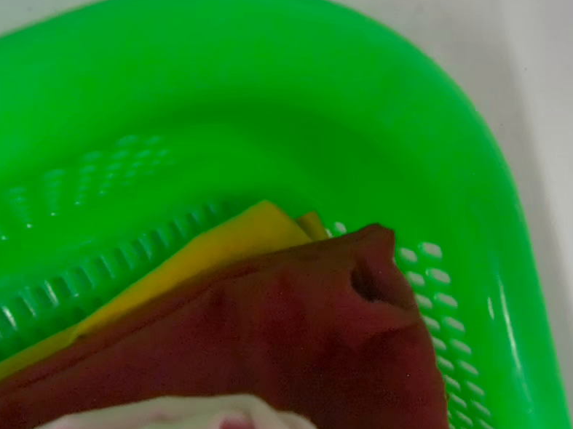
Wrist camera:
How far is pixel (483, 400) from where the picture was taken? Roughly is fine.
0.13 m.

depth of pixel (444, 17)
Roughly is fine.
0.19 m.

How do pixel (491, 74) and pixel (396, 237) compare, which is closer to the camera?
Pixel (396, 237).

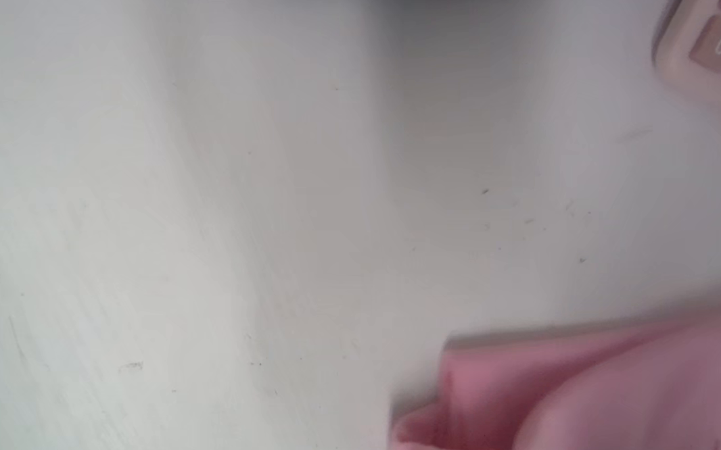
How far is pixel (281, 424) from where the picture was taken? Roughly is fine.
0.19 m.

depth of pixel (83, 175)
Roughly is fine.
0.14 m.

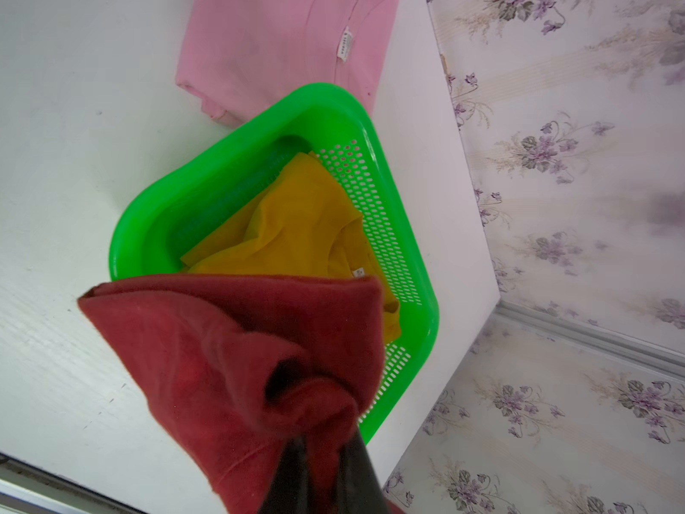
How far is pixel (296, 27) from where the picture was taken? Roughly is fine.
0.32 m.

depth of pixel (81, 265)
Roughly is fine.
0.24 m.

